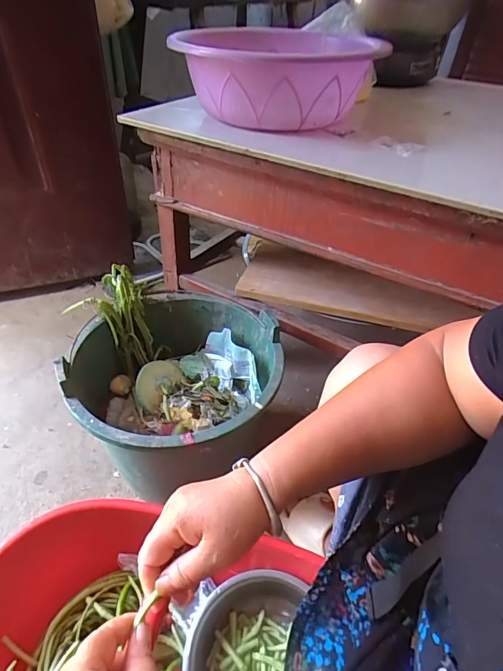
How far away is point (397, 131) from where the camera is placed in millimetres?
763

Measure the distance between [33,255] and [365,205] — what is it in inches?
41.61

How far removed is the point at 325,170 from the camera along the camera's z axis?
1.807 feet

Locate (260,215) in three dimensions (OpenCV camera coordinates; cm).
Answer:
(1.5, -19.8, 67.5)

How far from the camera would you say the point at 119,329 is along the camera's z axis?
2.523 feet

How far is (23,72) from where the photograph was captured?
0.94 meters

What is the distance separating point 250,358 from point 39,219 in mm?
814

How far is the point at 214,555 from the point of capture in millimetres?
298

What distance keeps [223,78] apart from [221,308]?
0.39 m

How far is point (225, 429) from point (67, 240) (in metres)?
0.94

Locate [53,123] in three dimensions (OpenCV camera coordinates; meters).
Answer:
(-0.508, -0.542, 1.048)

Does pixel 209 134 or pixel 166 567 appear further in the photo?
pixel 209 134

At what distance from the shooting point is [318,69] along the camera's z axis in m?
0.56

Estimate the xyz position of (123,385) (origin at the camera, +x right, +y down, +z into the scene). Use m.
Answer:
(-0.252, 0.097, 0.804)

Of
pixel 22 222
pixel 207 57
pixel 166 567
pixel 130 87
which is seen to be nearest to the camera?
pixel 166 567

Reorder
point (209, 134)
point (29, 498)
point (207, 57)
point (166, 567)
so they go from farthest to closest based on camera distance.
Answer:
point (29, 498), point (209, 134), point (207, 57), point (166, 567)

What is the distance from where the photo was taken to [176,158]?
0.73m

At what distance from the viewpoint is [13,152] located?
1050 mm

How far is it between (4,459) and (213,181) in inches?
28.19

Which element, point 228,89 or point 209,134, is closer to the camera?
point 228,89

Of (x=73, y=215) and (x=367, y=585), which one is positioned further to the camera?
(x=73, y=215)

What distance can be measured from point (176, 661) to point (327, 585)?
0.897 ft

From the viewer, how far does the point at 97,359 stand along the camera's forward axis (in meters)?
0.76
